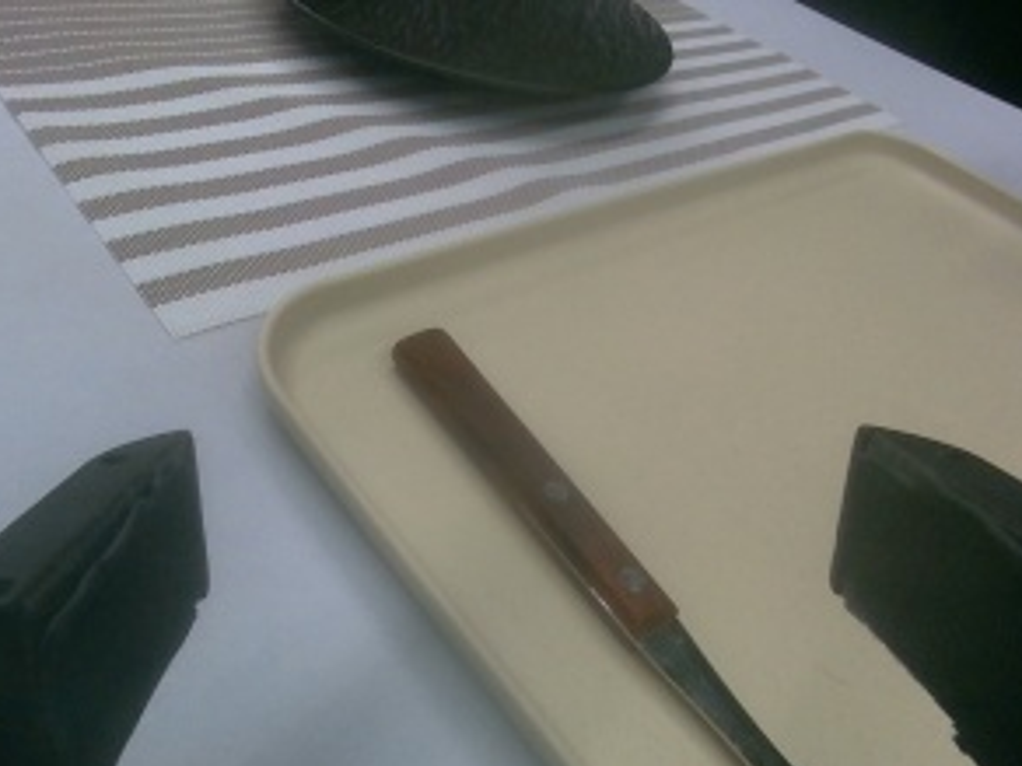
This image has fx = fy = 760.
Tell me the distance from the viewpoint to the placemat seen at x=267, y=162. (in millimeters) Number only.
278
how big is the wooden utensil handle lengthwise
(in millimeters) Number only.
97
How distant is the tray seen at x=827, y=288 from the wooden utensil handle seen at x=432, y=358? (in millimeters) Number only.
177
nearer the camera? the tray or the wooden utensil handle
wooden utensil handle
